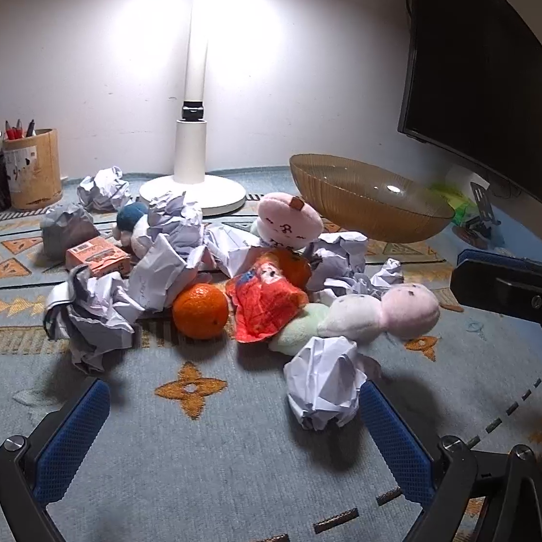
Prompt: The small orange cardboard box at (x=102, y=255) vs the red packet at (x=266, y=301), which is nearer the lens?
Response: red packet

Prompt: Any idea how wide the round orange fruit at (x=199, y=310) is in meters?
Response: 0.038

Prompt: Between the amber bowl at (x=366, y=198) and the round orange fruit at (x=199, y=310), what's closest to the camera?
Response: round orange fruit

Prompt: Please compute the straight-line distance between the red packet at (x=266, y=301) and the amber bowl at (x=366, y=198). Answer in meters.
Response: 0.193

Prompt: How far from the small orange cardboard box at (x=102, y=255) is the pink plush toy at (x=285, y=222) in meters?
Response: 0.164

